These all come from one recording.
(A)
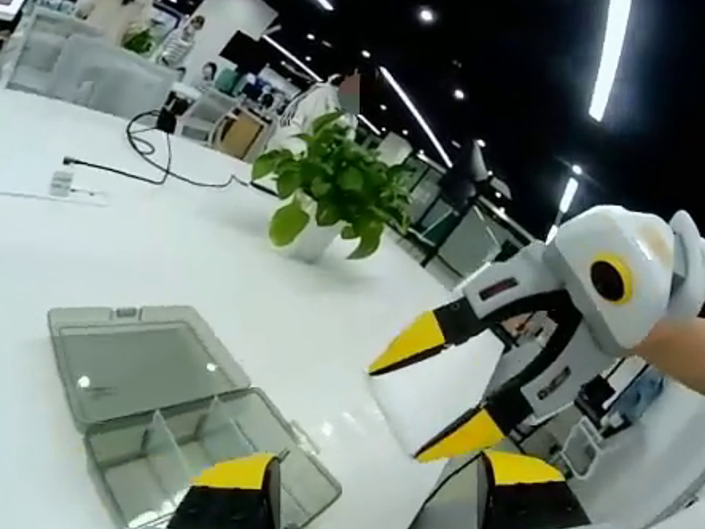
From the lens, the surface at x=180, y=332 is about 0.293 m away.
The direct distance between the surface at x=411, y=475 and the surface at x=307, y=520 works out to 0.223 m.
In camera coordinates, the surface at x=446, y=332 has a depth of 0.178 m.
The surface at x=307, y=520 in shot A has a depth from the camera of 0.177 m.
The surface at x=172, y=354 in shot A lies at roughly 0.262 m from the camera.
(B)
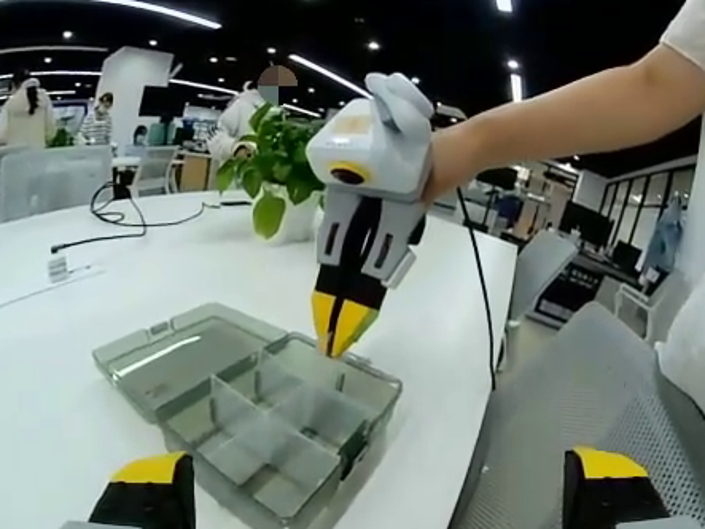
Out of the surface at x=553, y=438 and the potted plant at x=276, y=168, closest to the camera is the surface at x=553, y=438.
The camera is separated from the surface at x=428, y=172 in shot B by 0.238 m.
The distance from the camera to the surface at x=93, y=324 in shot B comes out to 0.312 m.
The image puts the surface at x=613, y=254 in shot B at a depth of 2.648 m.
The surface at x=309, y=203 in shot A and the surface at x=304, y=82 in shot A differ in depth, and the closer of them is the surface at x=309, y=203 in shot A.
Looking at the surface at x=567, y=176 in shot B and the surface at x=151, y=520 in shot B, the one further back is the surface at x=567, y=176 in shot B.
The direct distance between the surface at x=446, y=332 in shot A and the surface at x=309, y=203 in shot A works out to 0.537 m.
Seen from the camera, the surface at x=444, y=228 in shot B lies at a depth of 1.569 m.
